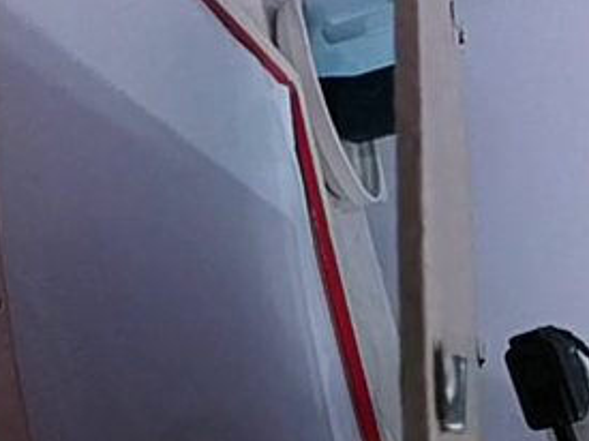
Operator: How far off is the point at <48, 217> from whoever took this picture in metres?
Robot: 0.219 metres
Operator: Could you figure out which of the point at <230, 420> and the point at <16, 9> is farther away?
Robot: The point at <230, 420>
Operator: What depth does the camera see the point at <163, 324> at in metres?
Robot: 0.268 metres
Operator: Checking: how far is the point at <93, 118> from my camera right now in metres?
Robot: 0.261 metres
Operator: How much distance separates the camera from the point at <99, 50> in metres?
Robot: 0.280 metres
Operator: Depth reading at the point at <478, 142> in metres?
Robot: 0.765 metres
